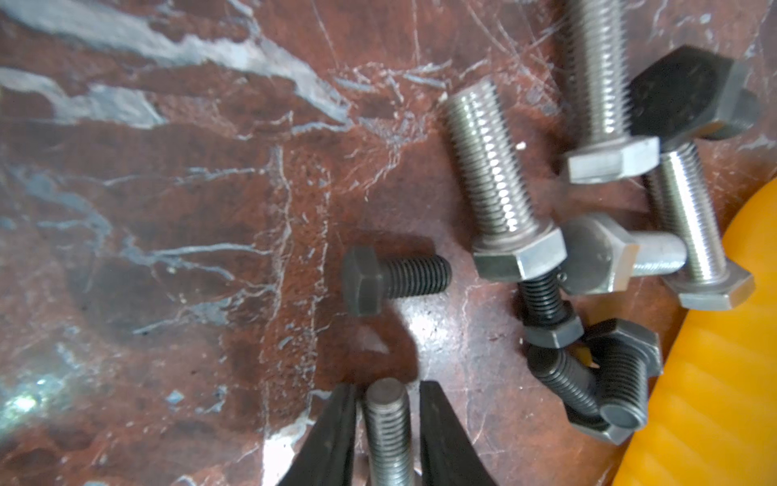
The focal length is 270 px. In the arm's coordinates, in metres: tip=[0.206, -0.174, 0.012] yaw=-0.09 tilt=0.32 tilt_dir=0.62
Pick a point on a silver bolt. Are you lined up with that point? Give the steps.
Silver bolt: pixel (386, 429)
Going straight down, the gripper lands at: (387, 396)
Offset right in the image ≈ -0.003 m
Offset up in the image ≈ -0.005 m
Image right, in the arm's axes = (cos(yaw), sin(yaw)) = (cos(-0.09), sin(-0.09)) = (0.996, -0.090)
Image up, in the arm's axes = (-sin(yaw), cos(yaw)) = (0.090, 0.996)
Move = offset right * image right + offset up * image up = -0.003 * (0.996, -0.090) + (-0.005) * (0.090, 0.996) = (-0.003, -0.005) m
New position = tip + move = (0.206, -0.174) + (-0.003, -0.005) = (0.203, -0.179) m
Distance to move = sqrt((-0.003)^2 + (-0.005)^2) = 0.006 m
Lined up (within 0.02 m)? 0.006 < 0.02, so yes
